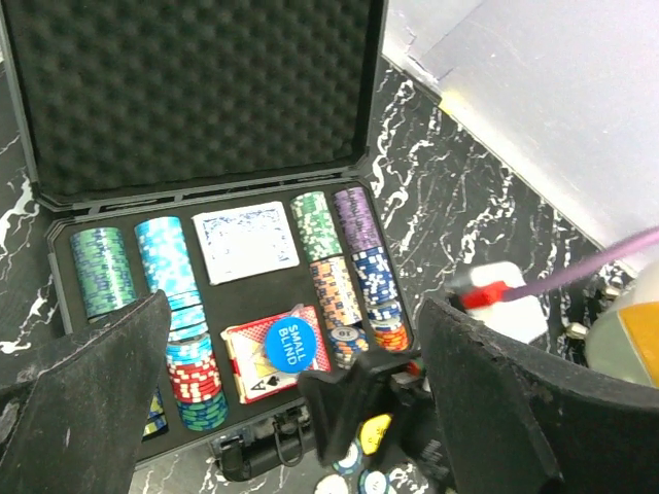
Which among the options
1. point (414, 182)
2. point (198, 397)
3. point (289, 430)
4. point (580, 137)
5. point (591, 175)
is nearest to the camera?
point (198, 397)

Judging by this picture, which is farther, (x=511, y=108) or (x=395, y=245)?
(x=511, y=108)

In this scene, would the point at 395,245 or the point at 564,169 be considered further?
the point at 564,169

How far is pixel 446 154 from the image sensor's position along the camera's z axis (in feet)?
2.186

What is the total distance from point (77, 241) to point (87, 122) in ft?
0.316

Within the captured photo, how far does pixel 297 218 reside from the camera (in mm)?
449

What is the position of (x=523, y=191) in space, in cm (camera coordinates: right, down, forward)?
(30.9, -8.8, 73.6)

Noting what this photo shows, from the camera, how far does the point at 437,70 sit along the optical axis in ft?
2.200

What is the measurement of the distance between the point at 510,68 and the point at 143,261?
549 millimetres

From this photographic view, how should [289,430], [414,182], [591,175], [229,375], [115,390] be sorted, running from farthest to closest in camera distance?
1. [591,175]
2. [414,182]
3. [289,430]
4. [229,375]
5. [115,390]

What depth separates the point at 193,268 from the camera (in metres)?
0.387

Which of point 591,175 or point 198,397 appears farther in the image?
point 591,175

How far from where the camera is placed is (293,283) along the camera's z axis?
43.4 cm

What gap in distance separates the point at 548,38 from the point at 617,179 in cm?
26.3

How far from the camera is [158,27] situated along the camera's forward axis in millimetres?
349

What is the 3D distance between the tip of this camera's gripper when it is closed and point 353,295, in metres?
0.303

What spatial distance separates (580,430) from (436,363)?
0.065 metres

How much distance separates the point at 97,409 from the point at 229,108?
0.361 meters

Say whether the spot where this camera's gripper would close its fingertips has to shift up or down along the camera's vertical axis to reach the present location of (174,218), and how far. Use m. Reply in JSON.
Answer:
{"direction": "up", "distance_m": 0.044}

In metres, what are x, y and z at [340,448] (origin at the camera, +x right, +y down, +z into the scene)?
(0.007, 0.133, 0.294)

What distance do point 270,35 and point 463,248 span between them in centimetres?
38.9

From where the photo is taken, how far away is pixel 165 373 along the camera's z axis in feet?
1.171

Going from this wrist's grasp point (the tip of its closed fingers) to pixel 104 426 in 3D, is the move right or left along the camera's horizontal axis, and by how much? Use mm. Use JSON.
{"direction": "left", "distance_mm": 38}

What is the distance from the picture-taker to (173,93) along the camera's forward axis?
377 millimetres

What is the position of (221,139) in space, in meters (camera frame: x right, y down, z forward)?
(-0.103, -0.102, 0.418)

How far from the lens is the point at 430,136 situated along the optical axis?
66.0cm

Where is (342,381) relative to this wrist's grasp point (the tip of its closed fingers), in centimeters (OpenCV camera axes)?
(2.1, 6.5, 13.2)
